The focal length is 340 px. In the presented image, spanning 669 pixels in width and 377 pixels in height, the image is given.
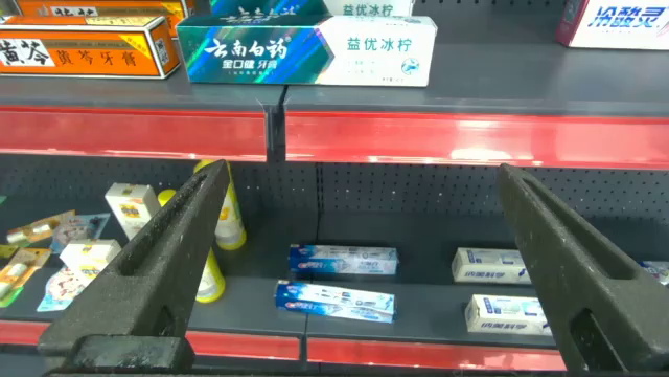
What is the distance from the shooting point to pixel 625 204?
69.9cm

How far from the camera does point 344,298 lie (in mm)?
574

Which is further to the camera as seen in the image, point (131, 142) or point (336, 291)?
point (336, 291)

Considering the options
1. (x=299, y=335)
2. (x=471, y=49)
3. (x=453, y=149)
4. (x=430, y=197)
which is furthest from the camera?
(x=430, y=197)

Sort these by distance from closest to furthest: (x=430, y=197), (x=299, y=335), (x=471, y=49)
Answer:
(x=471, y=49) < (x=299, y=335) < (x=430, y=197)

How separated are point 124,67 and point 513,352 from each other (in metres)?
0.65

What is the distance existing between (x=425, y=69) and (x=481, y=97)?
0.170 ft

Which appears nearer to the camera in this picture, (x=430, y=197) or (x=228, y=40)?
(x=228, y=40)

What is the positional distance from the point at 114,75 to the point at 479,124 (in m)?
0.34

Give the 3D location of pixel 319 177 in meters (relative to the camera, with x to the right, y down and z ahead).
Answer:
(-0.030, -0.034, 0.728)

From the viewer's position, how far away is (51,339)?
0.06 meters

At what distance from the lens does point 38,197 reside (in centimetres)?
82.5

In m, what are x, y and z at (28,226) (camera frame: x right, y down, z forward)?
(-0.664, 0.072, 0.734)

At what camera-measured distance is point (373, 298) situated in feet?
1.88

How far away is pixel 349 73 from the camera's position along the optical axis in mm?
303

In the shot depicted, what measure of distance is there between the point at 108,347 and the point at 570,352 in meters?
0.10

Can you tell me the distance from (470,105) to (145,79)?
0.977 ft

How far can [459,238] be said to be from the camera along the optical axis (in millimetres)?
700

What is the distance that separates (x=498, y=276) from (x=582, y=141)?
1.289ft

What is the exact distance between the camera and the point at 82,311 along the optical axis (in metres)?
0.07

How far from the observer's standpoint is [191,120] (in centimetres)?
29.5

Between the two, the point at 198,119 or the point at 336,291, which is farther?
the point at 336,291

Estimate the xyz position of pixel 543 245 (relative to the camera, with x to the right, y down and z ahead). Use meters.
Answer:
(0.061, 0.015, 0.098)
